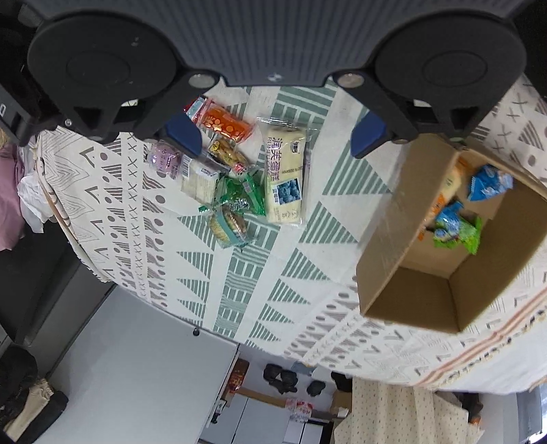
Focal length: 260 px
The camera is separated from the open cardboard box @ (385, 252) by 22 centimeters.
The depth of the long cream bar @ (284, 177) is 26 centimeters.
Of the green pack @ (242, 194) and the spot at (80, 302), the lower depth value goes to the green pack @ (242, 194).
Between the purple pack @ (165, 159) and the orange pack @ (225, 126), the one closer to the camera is the orange pack.
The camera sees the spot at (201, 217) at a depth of 37 centimeters.
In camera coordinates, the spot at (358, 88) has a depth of 6 centimeters.
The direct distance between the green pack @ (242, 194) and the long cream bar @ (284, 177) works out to 6 centimeters.
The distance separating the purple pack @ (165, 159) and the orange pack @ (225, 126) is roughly 10 centimeters.
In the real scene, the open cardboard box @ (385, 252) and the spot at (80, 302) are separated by 159 centimeters, point to point.
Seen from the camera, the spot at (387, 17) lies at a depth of 4 centimeters.
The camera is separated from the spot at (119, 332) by 123 centimeters.
